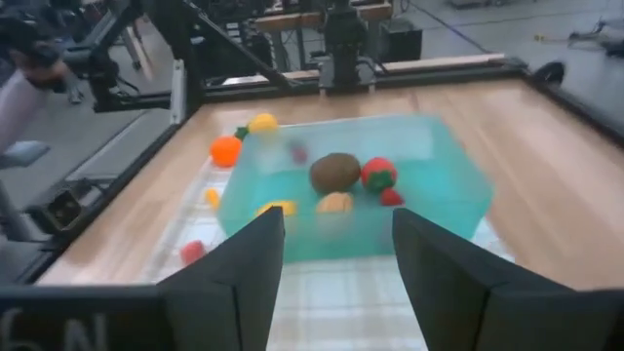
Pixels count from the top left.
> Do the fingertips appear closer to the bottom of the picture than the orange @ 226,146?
Yes.
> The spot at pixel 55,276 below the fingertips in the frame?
Yes.
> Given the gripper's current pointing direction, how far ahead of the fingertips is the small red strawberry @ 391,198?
235 millimeters more.
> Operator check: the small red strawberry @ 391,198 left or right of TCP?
Pretty sure it's right.
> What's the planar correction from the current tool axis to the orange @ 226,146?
To line the gripper up with the orange @ 226,146 in its own frame, it should move 140 millimeters to the left and 74 millimeters down.
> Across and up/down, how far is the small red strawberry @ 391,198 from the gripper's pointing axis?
Move 82 millimeters to the right and 97 millimeters down.
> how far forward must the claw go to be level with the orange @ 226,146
374 millimeters or so.
